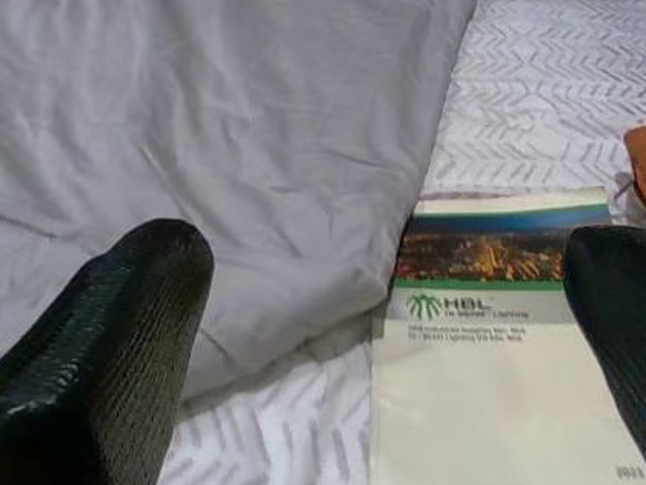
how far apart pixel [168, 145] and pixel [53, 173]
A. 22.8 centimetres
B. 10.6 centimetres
B.
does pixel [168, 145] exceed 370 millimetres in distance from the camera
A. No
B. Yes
B.
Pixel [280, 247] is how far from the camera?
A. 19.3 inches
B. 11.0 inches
A.
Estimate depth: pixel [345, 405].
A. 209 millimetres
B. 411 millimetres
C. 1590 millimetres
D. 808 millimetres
B.
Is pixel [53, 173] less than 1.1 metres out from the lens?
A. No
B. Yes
B.
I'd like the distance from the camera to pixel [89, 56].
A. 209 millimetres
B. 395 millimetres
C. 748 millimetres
C.
